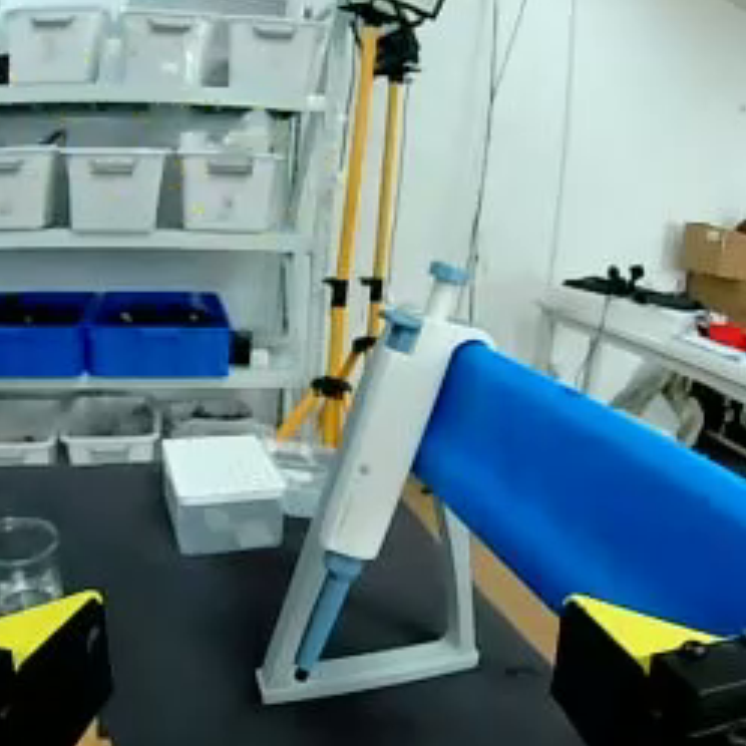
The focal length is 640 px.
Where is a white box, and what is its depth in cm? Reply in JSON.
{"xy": [221, 476], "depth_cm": 59.5}
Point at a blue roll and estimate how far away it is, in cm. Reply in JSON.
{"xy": [582, 497], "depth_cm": 19.8}
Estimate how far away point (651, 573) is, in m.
0.16
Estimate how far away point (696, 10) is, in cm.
263.4
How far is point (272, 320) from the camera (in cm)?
242.2
